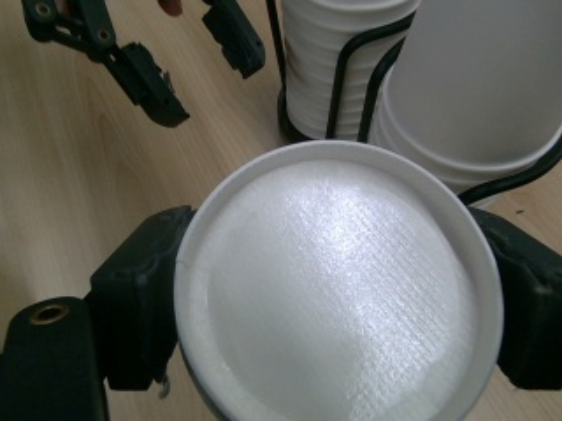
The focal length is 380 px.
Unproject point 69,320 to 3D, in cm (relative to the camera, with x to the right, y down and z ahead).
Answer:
(-3.4, 1.8, 6.2)

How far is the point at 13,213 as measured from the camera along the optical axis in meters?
0.32

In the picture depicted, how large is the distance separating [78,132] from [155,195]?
105 millimetres

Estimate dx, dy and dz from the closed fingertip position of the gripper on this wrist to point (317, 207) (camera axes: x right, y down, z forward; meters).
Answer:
(-0.003, -0.007, -0.029)

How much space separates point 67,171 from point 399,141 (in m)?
0.29

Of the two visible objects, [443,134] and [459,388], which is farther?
[443,134]

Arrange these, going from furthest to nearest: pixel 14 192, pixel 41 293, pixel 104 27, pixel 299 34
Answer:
1. pixel 14 192
2. pixel 41 293
3. pixel 299 34
4. pixel 104 27

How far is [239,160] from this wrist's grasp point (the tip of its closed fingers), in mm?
229

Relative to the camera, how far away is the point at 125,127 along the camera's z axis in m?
0.35

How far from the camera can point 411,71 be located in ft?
0.55

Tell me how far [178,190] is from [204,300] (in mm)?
257

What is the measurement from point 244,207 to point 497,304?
5.4cm

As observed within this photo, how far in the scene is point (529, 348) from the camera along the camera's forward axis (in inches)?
2.74

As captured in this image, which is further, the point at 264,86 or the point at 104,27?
the point at 264,86

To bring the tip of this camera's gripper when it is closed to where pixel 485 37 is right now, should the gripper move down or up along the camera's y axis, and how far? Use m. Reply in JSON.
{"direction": "up", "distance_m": 0.067}

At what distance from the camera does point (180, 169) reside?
331 mm

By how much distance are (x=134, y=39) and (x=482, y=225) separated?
16.12 inches

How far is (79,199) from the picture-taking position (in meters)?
0.33

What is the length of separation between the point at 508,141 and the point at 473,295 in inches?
4.50

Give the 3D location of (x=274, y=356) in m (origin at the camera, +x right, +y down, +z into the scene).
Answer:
(-0.001, 0.028, 0.073)

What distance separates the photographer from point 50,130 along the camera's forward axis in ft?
1.16

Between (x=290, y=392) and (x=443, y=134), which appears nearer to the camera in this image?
(x=290, y=392)

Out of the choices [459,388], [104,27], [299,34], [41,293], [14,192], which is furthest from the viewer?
[14,192]

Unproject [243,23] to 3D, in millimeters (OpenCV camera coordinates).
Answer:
(-21, -106, 217)

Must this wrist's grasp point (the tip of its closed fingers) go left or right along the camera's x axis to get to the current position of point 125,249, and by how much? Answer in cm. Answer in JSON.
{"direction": "left", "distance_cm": 4.2}

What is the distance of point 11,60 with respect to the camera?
394 mm

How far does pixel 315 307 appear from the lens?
76 mm
